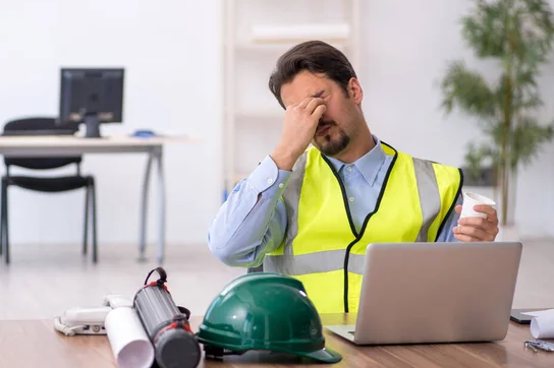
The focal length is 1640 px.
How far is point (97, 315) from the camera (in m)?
3.752
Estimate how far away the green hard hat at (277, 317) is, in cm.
338.0
